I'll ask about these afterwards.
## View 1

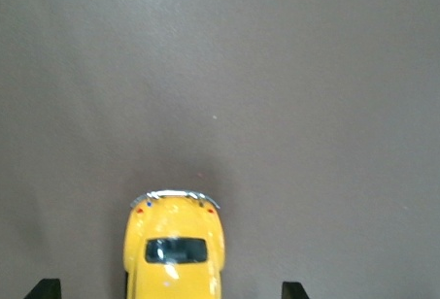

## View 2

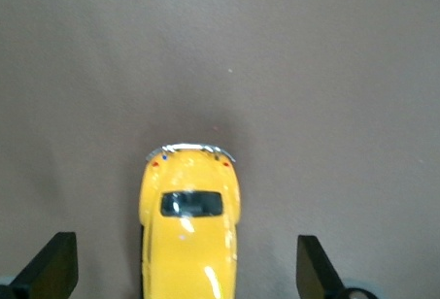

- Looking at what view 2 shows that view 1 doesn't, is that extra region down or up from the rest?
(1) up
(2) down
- 2
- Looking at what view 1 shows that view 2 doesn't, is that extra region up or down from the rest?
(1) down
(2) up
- 2
